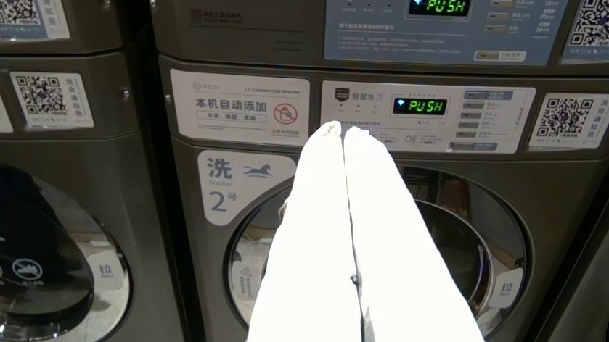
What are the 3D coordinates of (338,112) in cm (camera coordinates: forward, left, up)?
(64.9, -4.6, 8.0)

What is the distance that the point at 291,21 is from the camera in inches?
22.72

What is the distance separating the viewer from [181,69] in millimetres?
633

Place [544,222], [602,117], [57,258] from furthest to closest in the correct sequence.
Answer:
[57,258] → [544,222] → [602,117]

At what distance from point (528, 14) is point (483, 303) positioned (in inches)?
21.36

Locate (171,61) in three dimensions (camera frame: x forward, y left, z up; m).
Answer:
(0.633, 0.177, 0.147)

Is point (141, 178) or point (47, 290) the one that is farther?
point (47, 290)

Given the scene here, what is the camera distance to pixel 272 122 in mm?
665

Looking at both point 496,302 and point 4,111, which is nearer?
point 4,111

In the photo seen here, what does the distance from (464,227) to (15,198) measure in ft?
2.46

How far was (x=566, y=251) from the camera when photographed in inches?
33.79

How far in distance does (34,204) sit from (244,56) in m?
0.47

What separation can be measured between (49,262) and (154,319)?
0.24 meters

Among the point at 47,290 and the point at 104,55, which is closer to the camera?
the point at 104,55

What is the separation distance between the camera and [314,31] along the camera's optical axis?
58.3 cm

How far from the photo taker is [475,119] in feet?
2.13

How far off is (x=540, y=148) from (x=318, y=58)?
34.9cm

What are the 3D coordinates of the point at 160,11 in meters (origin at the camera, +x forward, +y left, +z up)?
(0.598, 0.182, 0.201)

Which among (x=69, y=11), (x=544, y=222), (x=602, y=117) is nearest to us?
(x=69, y=11)

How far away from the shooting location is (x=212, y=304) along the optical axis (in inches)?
36.89

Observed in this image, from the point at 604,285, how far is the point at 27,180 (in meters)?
1.00

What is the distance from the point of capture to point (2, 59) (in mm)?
632

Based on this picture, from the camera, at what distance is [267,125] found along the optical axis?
2.195ft
